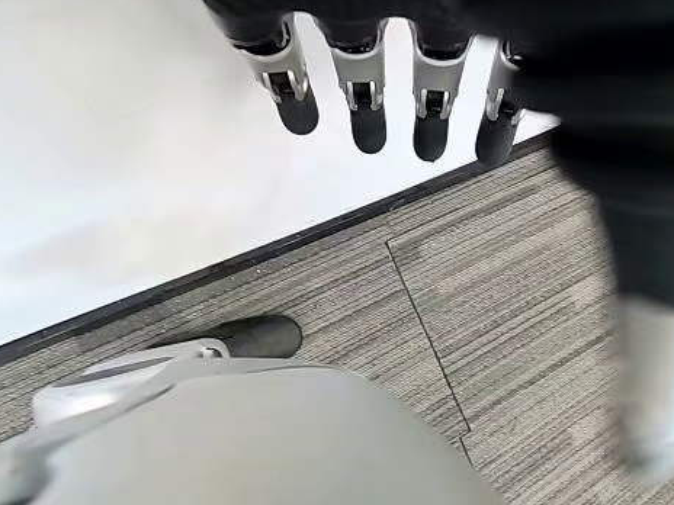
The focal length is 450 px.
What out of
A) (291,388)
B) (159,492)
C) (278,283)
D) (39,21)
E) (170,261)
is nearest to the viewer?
(159,492)

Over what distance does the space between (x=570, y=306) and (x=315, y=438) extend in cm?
61.2

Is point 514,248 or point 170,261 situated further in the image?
point 514,248

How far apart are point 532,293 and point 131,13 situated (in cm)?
57.6

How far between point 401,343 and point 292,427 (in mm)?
448

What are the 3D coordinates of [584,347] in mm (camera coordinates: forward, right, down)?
(642, 372, 143)

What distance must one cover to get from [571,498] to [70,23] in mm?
748

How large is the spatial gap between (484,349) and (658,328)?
588 mm

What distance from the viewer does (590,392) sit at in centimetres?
63.5

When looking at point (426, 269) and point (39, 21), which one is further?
point (426, 269)

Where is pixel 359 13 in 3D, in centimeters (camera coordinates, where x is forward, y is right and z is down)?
(6.7, 0.3, -3.5)

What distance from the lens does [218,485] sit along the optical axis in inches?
5.05

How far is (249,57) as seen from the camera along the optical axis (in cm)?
10.5

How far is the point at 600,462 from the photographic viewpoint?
0.625m

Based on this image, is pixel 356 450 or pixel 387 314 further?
pixel 387 314

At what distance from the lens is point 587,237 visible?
0.666 meters

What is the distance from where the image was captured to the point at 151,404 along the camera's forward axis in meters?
0.167

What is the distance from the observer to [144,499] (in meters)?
0.123

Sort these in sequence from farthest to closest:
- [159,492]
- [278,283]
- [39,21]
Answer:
1. [278,283]
2. [39,21]
3. [159,492]

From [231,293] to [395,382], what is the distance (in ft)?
0.760

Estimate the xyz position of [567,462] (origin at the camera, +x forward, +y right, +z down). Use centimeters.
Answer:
(61.3, 33.0, 30.3)

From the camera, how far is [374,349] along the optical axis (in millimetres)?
577

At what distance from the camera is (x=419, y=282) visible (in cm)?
59.9
